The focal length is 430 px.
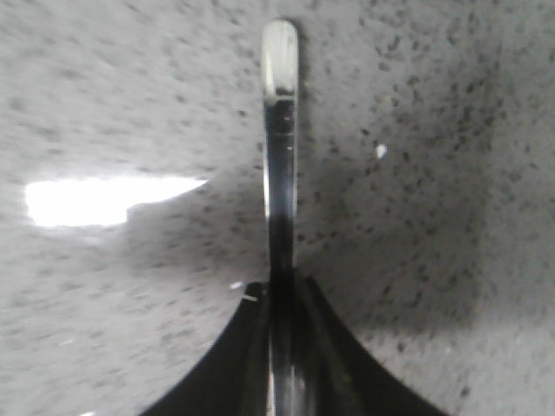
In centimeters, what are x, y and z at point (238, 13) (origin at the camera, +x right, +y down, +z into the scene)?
(-1.0, -5.0, 11.0)

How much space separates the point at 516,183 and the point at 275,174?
0.226 ft

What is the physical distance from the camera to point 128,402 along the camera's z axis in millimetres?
147

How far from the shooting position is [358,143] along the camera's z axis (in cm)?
12.1

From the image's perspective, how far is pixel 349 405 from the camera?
63 millimetres

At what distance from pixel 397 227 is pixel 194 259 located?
62mm

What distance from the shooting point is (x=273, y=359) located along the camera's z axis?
0.131 m

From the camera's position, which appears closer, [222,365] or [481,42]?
[222,365]

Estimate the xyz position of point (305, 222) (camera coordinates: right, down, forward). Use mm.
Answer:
(8, 4, 127)

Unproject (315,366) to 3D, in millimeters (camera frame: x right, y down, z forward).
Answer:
(7, 27, 75)

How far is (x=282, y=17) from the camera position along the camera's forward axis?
11.0cm

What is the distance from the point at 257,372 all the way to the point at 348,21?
8.7 cm

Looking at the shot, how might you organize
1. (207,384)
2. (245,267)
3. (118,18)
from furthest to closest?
(245,267) → (118,18) → (207,384)

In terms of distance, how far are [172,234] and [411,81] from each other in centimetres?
8.1

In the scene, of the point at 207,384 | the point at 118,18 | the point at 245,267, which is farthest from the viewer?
the point at 245,267

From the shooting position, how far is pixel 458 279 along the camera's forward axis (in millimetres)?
132

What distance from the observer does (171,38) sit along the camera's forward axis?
0.112 m

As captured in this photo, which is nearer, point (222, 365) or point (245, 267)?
point (222, 365)

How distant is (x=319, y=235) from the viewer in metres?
0.129

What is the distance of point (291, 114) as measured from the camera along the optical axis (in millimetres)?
114

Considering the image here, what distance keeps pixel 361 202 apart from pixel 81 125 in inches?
3.23

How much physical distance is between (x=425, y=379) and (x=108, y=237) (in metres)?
0.111
